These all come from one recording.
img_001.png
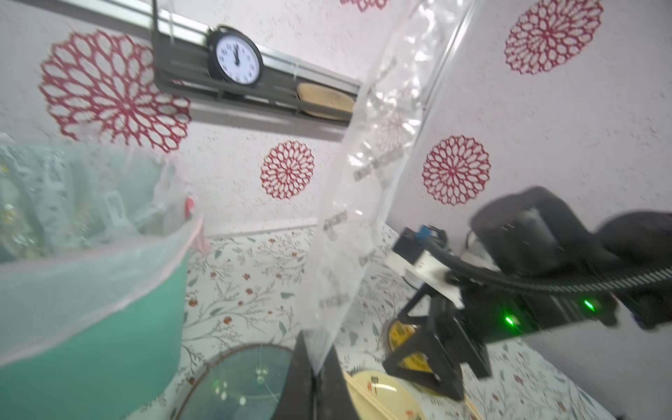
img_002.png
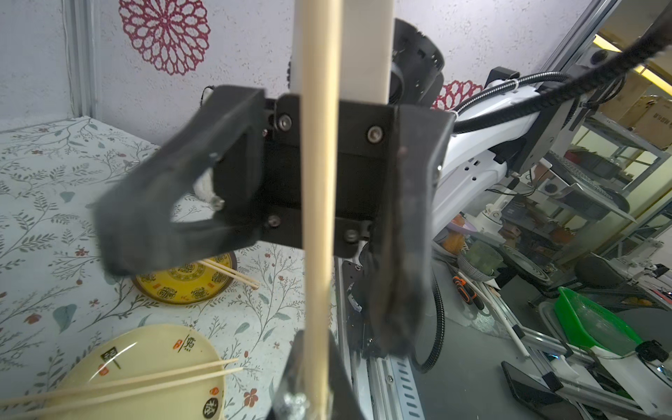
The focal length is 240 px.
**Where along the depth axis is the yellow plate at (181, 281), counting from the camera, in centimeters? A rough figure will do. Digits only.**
36

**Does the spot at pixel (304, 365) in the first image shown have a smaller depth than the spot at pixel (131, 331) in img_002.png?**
yes

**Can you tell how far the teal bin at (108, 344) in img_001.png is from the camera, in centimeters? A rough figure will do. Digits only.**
20

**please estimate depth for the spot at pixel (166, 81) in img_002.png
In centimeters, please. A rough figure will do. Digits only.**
60

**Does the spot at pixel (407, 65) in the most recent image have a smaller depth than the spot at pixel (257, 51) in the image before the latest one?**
yes

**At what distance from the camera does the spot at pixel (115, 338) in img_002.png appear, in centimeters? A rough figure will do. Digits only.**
27

